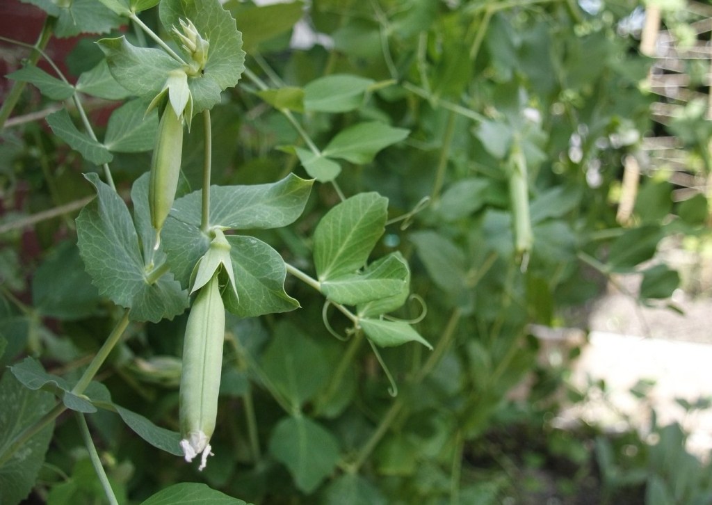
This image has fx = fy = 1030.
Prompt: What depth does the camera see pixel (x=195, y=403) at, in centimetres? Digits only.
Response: 30.1

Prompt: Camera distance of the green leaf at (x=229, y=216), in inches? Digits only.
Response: 13.6

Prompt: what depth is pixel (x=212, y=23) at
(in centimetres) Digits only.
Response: 32.0

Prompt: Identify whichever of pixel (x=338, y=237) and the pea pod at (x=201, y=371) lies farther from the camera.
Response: pixel (x=338, y=237)

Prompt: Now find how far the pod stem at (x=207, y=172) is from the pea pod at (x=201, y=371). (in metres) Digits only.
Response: 0.061

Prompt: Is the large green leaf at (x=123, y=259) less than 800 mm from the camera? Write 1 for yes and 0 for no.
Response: 1

